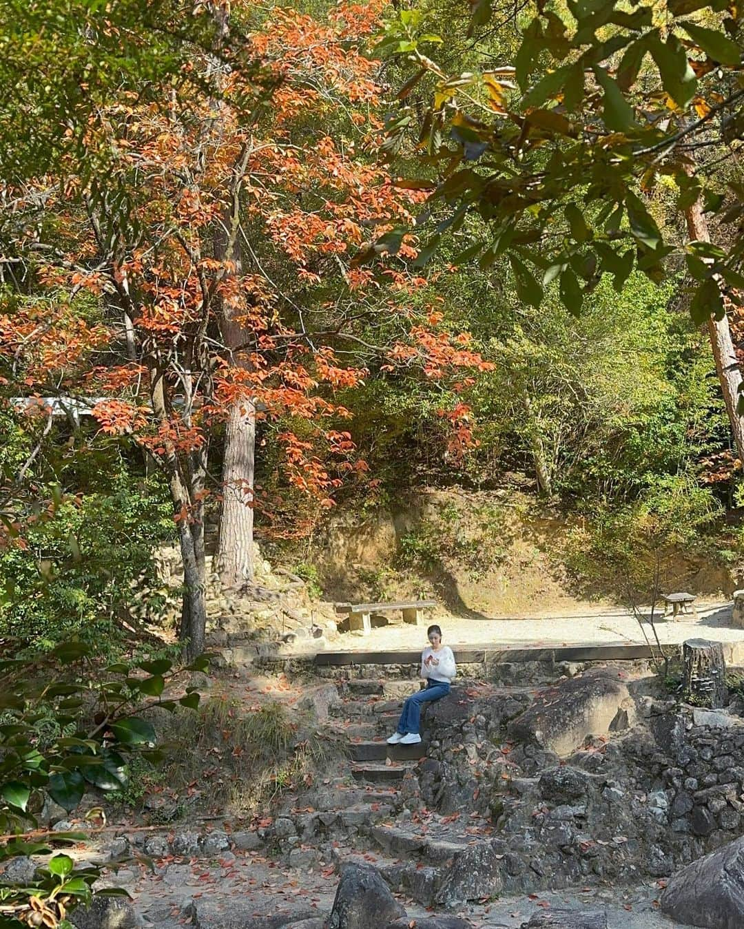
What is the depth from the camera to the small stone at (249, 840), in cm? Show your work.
Opposite edges: (232, 842), (262, 840)
Real size across the line of sight ≈ 22.2 cm
Size in pixels = √((262 − 232)² + (842 − 840)²) = 30 px
Focal length ≈ 910 px
Depth = focal length × real size / size in pixels = 910 × 22.2 / 30 = 673.4 cm
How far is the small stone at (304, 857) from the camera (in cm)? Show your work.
Opposite edges: (288, 858), (317, 858)
Real size across the line of sight ≈ 21.0 cm
Size in pixels = 317 − 288 = 29 px
Depth = focal length × real size / size in pixels = 910 × 21.0 / 29 = 659.0 cm
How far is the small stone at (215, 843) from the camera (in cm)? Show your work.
Opposite edges: (200, 843), (230, 844)
Real size across the line of sight ≈ 21.6 cm
Size in pixels = √((230 − 200)² + (844 − 843)²) = 30 px
Depth = focal length × real size / size in pixels = 910 × 21.6 / 30 = 655.2 cm
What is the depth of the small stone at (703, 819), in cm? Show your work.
Opposite edges: (703, 806), (703, 836)
Real size across the line of sight ≈ 20.3 cm
Size in pixels = 836 − 806 = 30 px
Depth = focal length × real size / size in pixels = 910 × 20.3 / 30 = 615.8 cm
